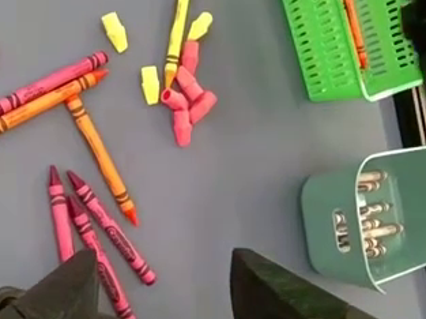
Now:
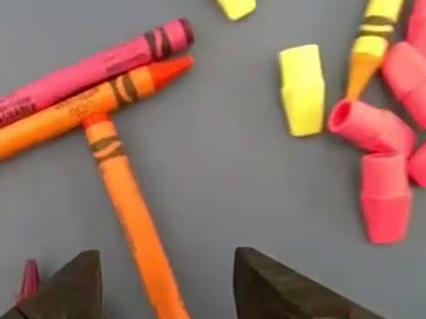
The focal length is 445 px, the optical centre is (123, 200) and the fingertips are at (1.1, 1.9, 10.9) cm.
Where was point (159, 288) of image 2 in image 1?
[109, 172]
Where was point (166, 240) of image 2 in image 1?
[109, 152]
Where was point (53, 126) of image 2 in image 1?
[56, 100]
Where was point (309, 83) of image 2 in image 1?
[153, 82]
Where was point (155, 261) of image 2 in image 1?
[108, 160]
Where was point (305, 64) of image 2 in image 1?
[151, 74]
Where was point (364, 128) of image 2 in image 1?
[174, 100]
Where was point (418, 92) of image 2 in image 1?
[189, 86]
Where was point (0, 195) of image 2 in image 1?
[30, 136]
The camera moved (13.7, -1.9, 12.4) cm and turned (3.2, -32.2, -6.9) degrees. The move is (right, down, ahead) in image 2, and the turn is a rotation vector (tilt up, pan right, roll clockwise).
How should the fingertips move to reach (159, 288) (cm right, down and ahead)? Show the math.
In image 1: (109, 172)
Lens distortion: small
With the camera's turn undone = (109, 172) rotated by (-3.2, 32.2, 6.9) degrees = (386, 210)
Shift in x = 386 - 159 = 227 px
Pixels from centre = 386 - 123 = 263 px
Depth = (focal length * move right - pixels from centre * move ahead) / shift = (445 * 13.7 - 263 * 12.4) / 227 = (6096.5 - 3261.2) / 227 = 2835.3 / 227 = 12.5 cm
Right of the camera = (x - centre x) * depth / focal length = (159 - 123) * 12.5 / 445 = 1.0 cm
Down from the camera = (y - centre y) * depth / focal length = (288 - 200) * 12.5 / 445 = 2.5 cm
Offset = (right, down, depth) - fingertips = (1.0, 2.5, 12.5) - (1.1, 1.9, 10.9) = (-0.1, 0.6, 1.6) cm
Would closing now pinch that exact spot? maybe
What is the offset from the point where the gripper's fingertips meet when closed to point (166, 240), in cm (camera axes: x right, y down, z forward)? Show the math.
In image 1: (109, 152)
Lens distortion: small
With the camera's turn undone = (109, 152) rotated by (-3.2, 32.2, 6.9) degrees = (389, 187)
Shift in x = 389 - 166 = 223 px
Pixels from centre = 389 - 123 = 266 px
Depth = (focal length * move right - pixels from centre * move ahead) / shift = (445 * 13.7 - 266 * 12.4) / 223 = (6096.5 - 3298.4) / 223 = 2798.1 / 223 = 12.5 cm
Right of the camera = (x - centre x) * depth / focal length = (166 - 123) * 12.5 / 445 = 1.2 cm
Down from the camera = (y - centre y) * depth / focal length = (240 - 200) * 12.5 / 445 = 1.1 cm
Offset = (right, down, depth) - fingertips = (1.2, 1.1, 12.5) - (1.1, 1.9, 10.9) = (0.1, -0.8, 1.6) cm
Would closing now pinch that exact spot? no
